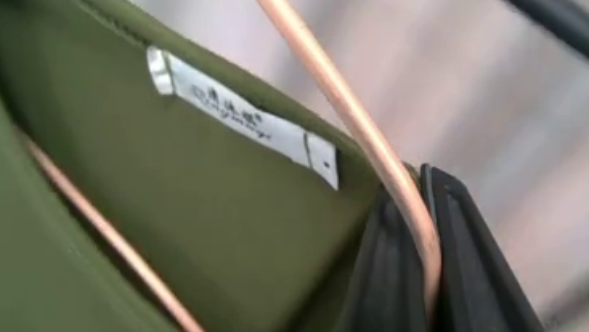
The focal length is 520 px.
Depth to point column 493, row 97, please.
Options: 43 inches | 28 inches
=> 43 inches
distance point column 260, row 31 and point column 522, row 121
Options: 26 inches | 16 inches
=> 26 inches
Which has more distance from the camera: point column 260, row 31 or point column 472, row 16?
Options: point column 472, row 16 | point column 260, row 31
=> point column 260, row 31
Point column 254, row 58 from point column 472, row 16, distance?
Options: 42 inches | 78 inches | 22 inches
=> 22 inches
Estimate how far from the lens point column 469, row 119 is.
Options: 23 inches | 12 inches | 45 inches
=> 45 inches
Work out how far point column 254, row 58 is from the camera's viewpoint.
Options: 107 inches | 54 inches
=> 54 inches
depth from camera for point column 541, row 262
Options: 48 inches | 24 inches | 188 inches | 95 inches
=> 48 inches
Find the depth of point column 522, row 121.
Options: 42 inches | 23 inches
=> 42 inches
